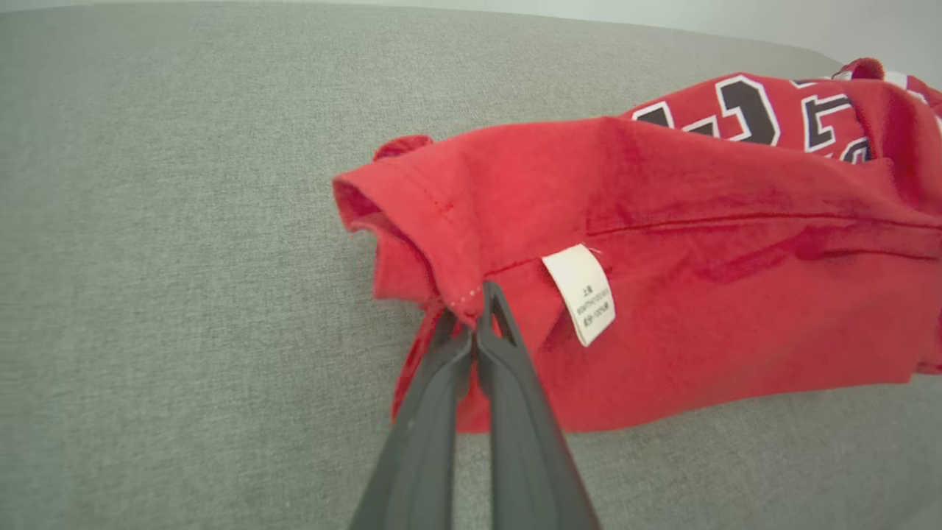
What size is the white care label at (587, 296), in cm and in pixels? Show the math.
Real size ≈ 3.0 cm
Edges: (565, 249), (603, 330)
Size in the image = √((603 - 565)² + (330 - 249)²) = 89 px
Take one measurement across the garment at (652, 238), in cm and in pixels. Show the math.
Real size ≈ 12.7 cm
Edges: (632, 109), (680, 411)
Size in the image = √((680 - 632)² + (411 - 109)²) = 306 px
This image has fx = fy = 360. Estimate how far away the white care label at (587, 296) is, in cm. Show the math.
Distance = focal length · real size / size in the image = 360 · 3.0 / 89 = 12.1 cm
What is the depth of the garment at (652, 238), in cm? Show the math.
Distance = focal length · real size / size in the image = 360 · 12.7 / 306 = 14.9 cm
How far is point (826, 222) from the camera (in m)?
0.14
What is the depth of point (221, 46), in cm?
22.4
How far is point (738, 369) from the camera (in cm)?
13.5
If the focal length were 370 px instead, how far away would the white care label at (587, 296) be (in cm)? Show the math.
Distance = focal length · real size / size in the image = 370 · 3.0 / 89 = 12.5 cm
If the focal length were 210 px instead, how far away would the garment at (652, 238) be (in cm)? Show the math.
Distance = focal length · real size / size in the image = 210 · 12.7 / 306 = 8.7 cm
